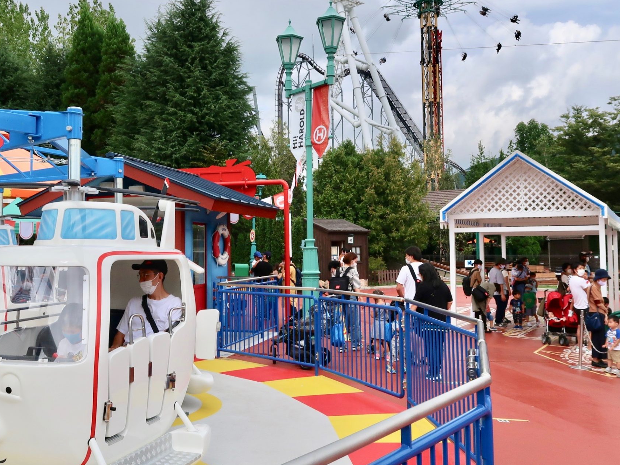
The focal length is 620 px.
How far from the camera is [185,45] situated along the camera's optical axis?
2776 centimetres

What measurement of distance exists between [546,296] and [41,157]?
10356 mm

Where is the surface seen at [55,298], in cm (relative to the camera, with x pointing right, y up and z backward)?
(-185, -48, -434)

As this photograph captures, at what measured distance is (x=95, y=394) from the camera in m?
3.96

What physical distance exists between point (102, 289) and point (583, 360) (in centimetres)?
962

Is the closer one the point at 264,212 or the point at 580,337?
the point at 580,337

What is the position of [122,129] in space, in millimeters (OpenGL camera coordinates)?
(-8929, 4937, -28590)

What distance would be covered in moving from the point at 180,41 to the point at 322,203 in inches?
436

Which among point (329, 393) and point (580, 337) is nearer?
point (329, 393)

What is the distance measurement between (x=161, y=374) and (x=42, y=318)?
41.0 inches

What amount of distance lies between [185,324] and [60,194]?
7.08 metres

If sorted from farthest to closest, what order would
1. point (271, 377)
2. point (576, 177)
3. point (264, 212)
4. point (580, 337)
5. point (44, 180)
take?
1. point (576, 177)
2. point (264, 212)
3. point (580, 337)
4. point (271, 377)
5. point (44, 180)

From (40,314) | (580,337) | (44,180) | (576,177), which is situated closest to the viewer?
(40,314)

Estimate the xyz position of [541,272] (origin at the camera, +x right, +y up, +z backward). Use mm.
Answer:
(11687, -2023, -32394)

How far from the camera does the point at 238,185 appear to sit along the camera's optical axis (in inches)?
585

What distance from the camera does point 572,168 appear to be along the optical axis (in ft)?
137

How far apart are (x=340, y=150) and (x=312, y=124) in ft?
80.6

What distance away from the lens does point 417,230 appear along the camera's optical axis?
31.6 m

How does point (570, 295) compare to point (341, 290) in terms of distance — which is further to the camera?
point (570, 295)

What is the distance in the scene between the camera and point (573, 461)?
6033 millimetres

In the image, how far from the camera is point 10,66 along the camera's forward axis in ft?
110

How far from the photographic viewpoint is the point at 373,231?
31414 millimetres

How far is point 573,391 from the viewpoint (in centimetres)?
897
